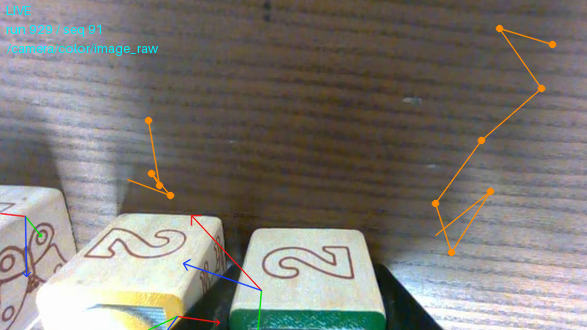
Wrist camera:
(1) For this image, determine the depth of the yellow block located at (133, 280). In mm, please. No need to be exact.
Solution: 70 millimetres.
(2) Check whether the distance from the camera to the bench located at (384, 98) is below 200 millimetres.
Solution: Yes.
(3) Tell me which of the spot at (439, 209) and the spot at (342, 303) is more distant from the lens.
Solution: The spot at (439, 209).
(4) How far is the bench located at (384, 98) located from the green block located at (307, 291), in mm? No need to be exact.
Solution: 46 millimetres.
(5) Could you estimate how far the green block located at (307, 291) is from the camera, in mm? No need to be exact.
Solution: 71 millimetres.
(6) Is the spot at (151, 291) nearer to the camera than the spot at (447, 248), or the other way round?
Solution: The spot at (151, 291).
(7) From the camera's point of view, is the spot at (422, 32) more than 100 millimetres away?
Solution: No.
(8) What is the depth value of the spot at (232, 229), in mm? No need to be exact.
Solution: 94 millimetres.
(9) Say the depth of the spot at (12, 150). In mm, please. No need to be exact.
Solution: 90 millimetres.
